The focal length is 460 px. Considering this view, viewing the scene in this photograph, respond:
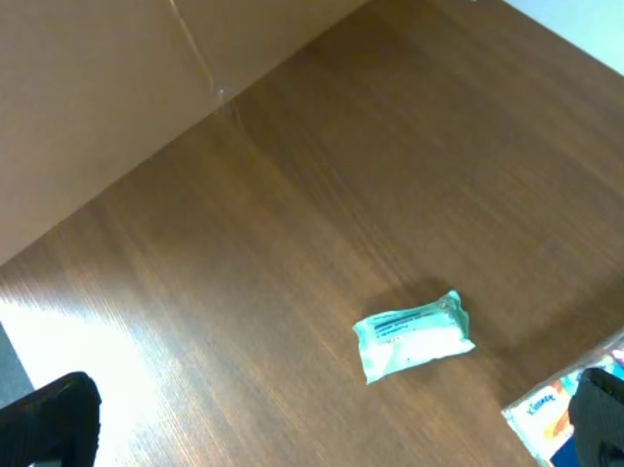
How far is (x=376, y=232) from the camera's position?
1.776 ft

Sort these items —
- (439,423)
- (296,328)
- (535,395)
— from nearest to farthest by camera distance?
1. (535,395)
2. (439,423)
3. (296,328)

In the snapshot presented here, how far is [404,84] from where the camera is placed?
0.623 meters

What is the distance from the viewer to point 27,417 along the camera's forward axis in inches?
3.05

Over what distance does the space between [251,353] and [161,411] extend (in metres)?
0.114

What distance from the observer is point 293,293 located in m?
0.529

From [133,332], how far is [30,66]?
0.301 m

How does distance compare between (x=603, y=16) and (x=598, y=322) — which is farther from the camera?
(x=603, y=16)

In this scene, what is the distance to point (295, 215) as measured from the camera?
57.1cm

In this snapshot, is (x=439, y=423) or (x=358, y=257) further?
(x=358, y=257)

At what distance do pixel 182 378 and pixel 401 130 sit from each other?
0.404m

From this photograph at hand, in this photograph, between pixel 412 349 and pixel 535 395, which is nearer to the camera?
pixel 535 395

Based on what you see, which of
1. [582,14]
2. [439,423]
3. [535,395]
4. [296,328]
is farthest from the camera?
[582,14]

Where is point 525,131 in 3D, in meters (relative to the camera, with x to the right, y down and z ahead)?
(0.274, -0.131, 0.558)

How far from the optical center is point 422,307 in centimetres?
45.9

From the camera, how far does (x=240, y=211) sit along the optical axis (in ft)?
1.929

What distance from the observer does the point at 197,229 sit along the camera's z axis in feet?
1.930

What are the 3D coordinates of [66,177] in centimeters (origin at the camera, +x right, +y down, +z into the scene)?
(-30.4, -6.9, 59.1)

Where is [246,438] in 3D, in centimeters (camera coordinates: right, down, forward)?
(-6.7, 21.3, 47.5)

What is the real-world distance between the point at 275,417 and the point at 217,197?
28.3 cm

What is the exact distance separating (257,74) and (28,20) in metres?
0.289

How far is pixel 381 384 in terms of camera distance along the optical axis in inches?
18.52

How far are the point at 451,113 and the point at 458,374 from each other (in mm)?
335
